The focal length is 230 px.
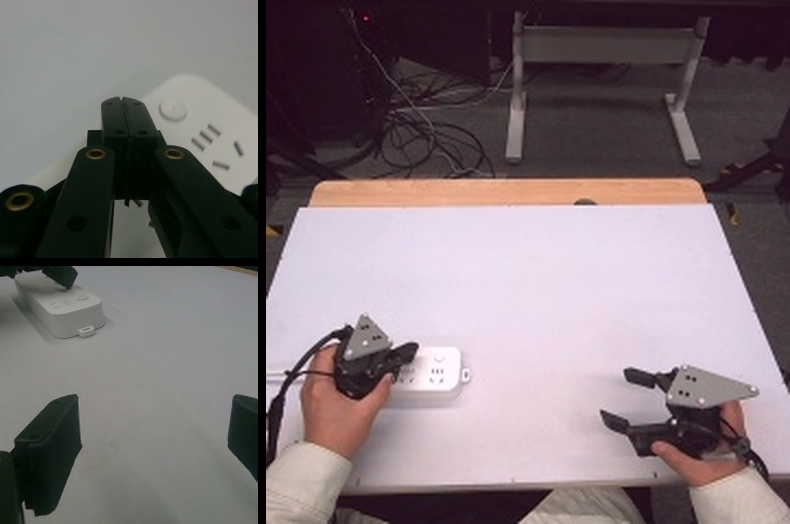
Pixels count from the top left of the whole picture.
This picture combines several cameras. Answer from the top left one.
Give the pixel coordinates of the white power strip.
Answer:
(222, 133)

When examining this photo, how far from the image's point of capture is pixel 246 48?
0.203 meters

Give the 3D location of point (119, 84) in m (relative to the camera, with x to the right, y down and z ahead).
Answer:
(-0.007, -0.034, 0.179)

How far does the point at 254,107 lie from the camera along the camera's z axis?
0.173 m

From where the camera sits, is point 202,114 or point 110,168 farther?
point 202,114

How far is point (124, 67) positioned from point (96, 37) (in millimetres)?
45

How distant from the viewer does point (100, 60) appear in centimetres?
19.1

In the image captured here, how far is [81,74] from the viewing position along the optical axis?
18.3 centimetres

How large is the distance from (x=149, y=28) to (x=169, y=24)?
2.0 cm

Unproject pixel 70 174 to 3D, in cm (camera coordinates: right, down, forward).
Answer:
(-1.7, 1.3, 6.7)

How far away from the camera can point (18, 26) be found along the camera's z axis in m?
0.214

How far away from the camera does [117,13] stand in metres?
0.225

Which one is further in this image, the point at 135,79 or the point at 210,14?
the point at 210,14

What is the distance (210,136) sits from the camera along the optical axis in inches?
4.84

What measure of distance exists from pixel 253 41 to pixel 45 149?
191 mm

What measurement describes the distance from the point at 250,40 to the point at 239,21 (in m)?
0.025

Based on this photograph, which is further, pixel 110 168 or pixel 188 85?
pixel 188 85

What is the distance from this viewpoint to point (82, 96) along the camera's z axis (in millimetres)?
172
